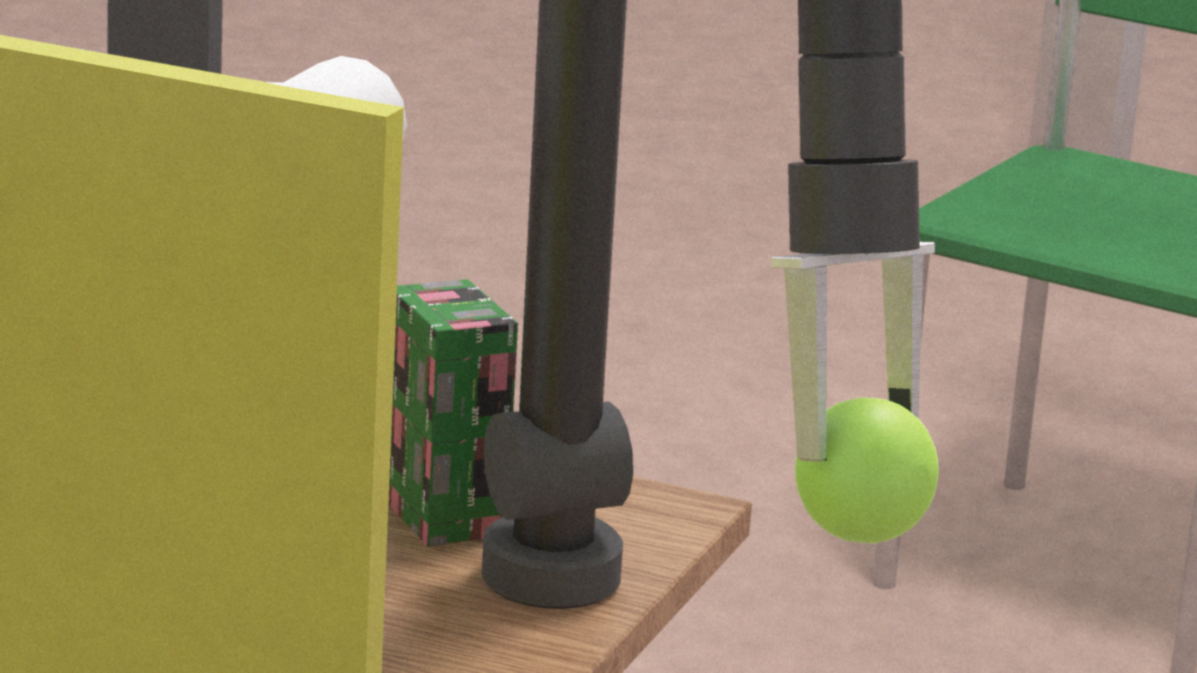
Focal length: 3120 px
Of the spot at (569, 402) and the spot at (488, 102), which is a longer way from the camera?
the spot at (488, 102)
Depth to the box at (447, 406), please. No need to be exact. Write numbers in words.
two hundred seventeen centimetres
How far is the box at (447, 406) away from the spot at (787, 45)? No need to be exact. Write numbers in words.
three hundred ninety-two centimetres
For this photo, is the spot at (917, 121) or the spot at (884, 511) closer to the camera?
the spot at (884, 511)
Tell me the distance from the camera to the spot at (688, 519). No need to be exact. Write numbers in words.
two hundred twenty-seven centimetres
How far is the spot at (488, 102) from the spot at (917, 121)? No need to be exact. Write numbers in words.
seventy-seven centimetres
